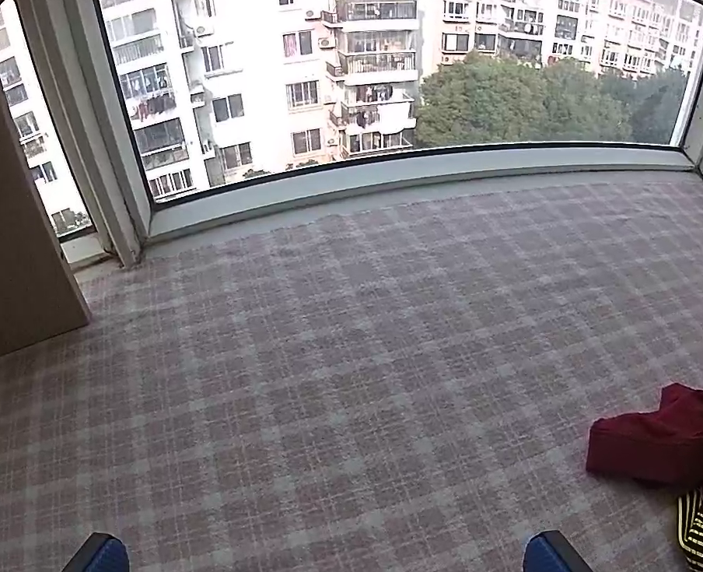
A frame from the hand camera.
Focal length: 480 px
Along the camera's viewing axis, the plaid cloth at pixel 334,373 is 36.2cm out.
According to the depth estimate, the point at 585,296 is 42.6cm from the camera.
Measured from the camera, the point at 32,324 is 38.7cm away.
